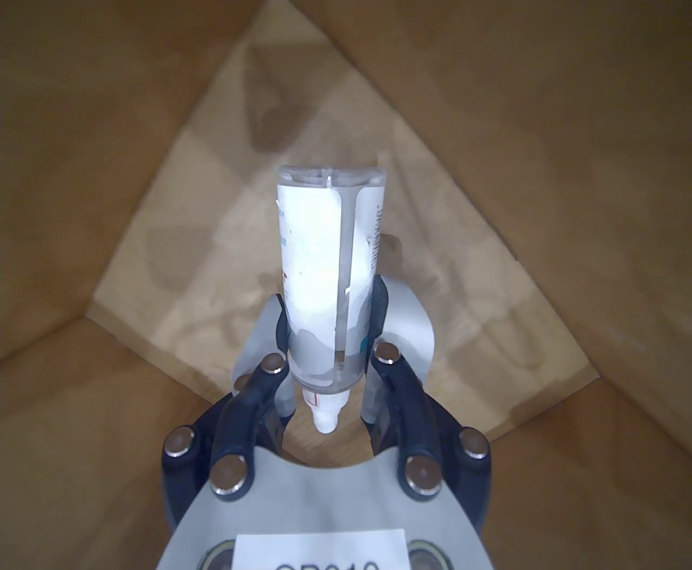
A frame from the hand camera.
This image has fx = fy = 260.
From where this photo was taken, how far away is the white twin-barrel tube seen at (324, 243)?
~8.4 centimetres
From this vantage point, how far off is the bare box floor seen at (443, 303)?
~15.3 centimetres
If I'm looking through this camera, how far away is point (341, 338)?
~10.1 centimetres
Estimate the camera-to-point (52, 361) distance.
~14.2 centimetres
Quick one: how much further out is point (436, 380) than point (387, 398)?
~9.8 centimetres
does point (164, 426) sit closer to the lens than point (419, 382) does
no
